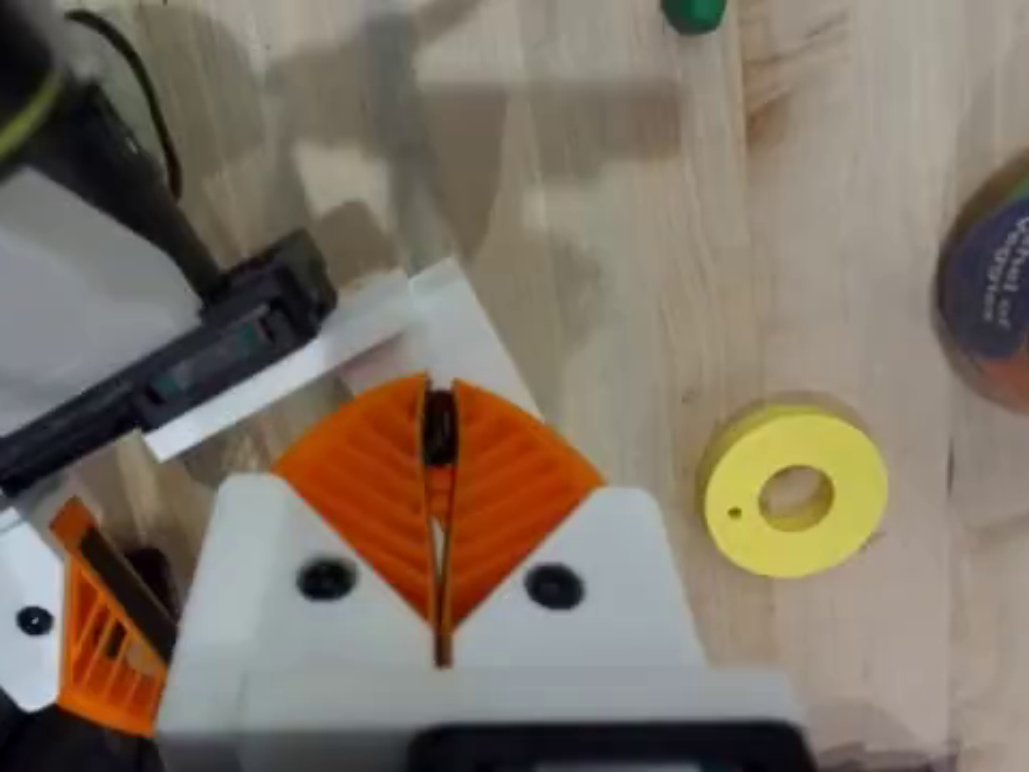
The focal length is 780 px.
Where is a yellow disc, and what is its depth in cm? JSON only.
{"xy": [796, 543], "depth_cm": 39.1}
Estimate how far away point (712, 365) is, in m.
0.381
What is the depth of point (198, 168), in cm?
35.6
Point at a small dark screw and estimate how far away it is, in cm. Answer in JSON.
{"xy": [552, 580], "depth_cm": 12.0}
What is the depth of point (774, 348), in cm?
37.8
